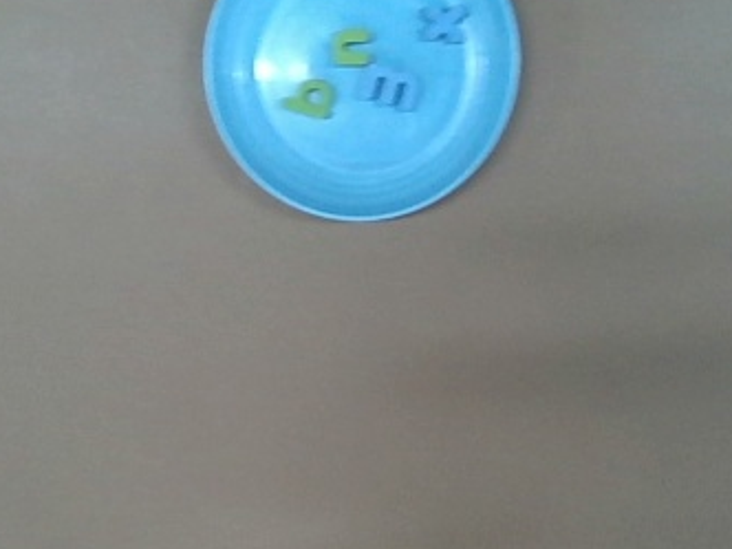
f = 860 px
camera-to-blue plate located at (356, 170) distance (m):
0.58
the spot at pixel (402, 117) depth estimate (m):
0.57
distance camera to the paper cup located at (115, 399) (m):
Can't see any paper cup.
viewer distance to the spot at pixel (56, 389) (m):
0.61
